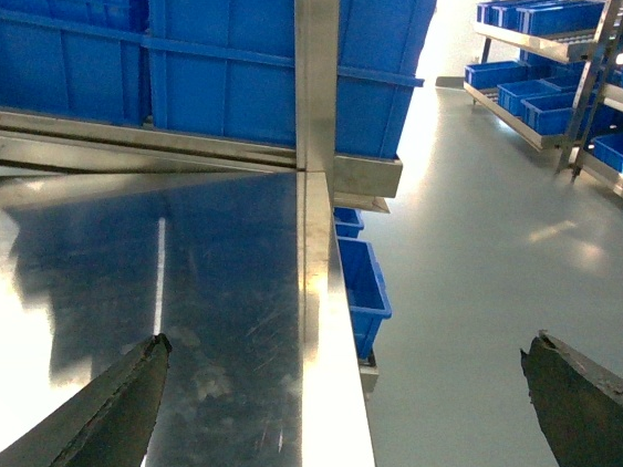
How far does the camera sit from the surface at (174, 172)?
Approximately 0.776 metres.

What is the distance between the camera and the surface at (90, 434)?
It's 0.072 metres away.

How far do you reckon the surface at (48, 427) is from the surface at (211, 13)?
Close to 0.762 metres.

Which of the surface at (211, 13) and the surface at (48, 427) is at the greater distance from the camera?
the surface at (211, 13)

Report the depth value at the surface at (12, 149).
Somewhere near 0.734 metres.

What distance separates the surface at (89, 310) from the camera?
0.437 metres or so.

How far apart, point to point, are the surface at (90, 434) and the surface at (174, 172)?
~0.747 metres

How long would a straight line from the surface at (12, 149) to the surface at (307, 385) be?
Roughly 0.681 metres in a straight line.

